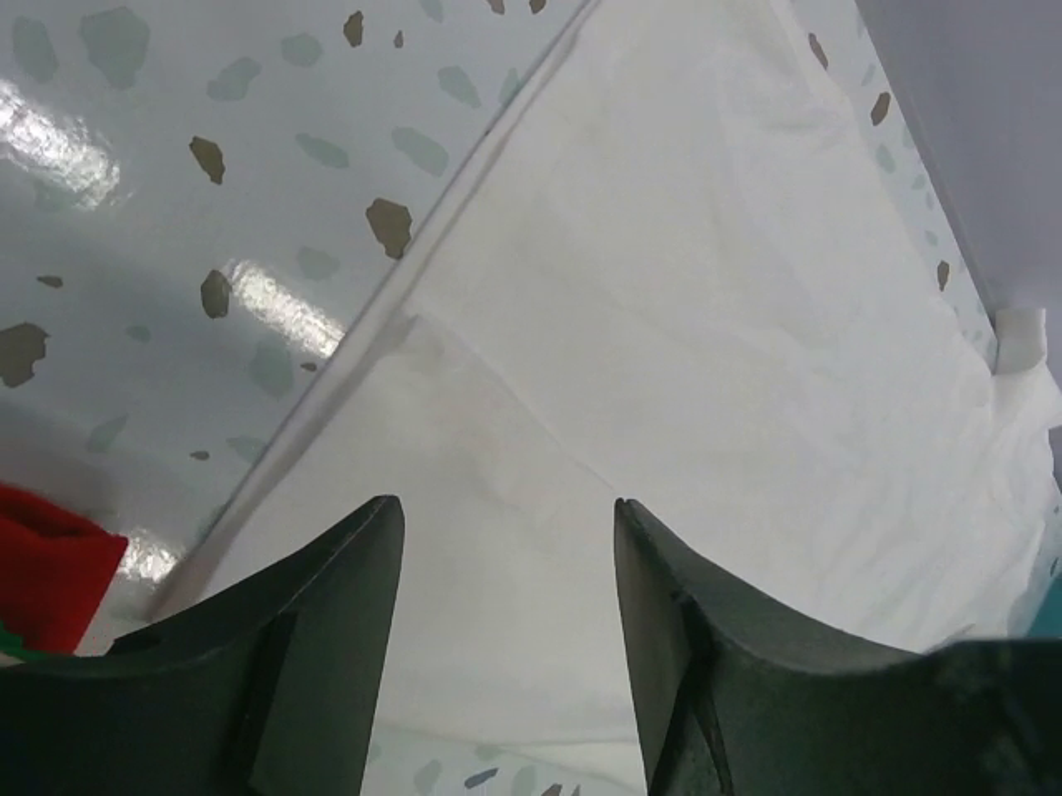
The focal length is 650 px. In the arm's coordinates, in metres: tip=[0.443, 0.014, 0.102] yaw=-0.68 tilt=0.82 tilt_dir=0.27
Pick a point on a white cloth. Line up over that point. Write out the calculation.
White cloth: at (676, 310)
Where the gripper would land: (373, 427)
Error right in the picture ≈ 0.140 m
Error up in the picture ≈ 0.037 m
Picture right, in the arm's axes = (cos(yaw), sin(yaw)) = (cos(-0.68), sin(-0.68)) = (0.778, -0.629)
Picture up, in the arm's axes = (-sin(yaw), cos(yaw)) = (0.629, 0.778)
Move = error right × picture right + error up × picture up = 0.140 × (0.778, -0.629) + 0.037 × (0.629, 0.778) = (0.132, -0.059) m
Goal = tip + move = (0.443, 0.014) + (0.132, -0.059) = (0.575, -0.045) m
Length of the move = √(0.132² + (-0.059)²) = 0.145 m
Lined up before the move (within 0.02 m)? 0.145 ≥ 0.02, so no
